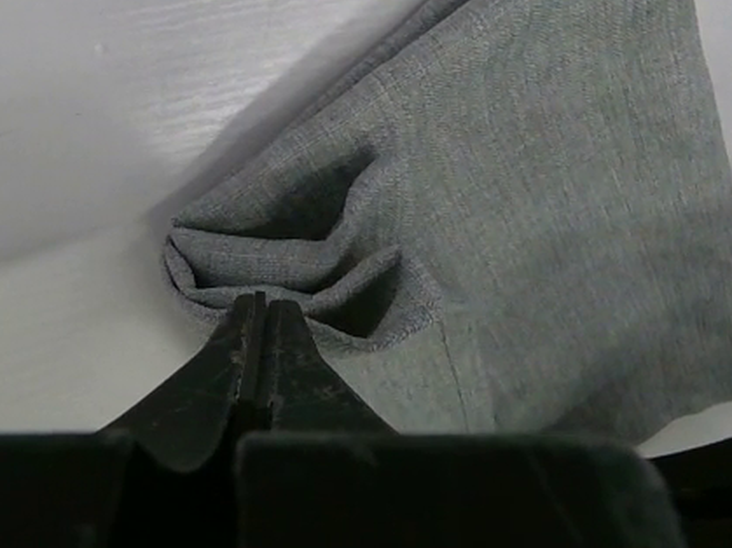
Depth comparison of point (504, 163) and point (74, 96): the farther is point (504, 163).
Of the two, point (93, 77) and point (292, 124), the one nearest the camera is point (93, 77).
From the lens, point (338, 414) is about 84mm away.
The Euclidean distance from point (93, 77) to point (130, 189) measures 29mm.
